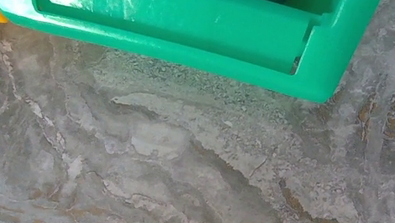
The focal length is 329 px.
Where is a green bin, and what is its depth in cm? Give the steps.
Position in the image: (210, 28)
Endpoints: (7, 18), (370, 18)
Size in pixels = 370 - 7 = 363 px
Actual size ≈ 12.1 cm
Distance = focal length · actual size / size in pixels = 329 · 12.1 / 363 = 11.0 cm
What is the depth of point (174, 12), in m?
0.106
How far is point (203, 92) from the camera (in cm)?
14.4
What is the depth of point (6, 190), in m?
0.138
